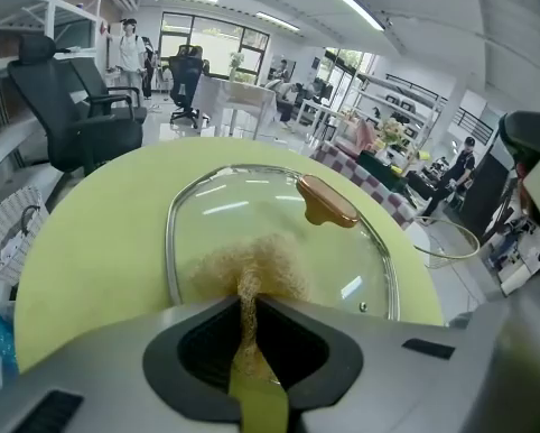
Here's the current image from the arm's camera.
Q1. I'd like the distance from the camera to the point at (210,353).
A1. 3 inches

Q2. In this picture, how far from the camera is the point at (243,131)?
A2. 102 inches

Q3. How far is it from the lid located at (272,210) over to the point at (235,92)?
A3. 66 inches

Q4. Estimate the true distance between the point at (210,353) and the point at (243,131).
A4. 115 inches

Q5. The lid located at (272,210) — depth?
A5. 9 inches

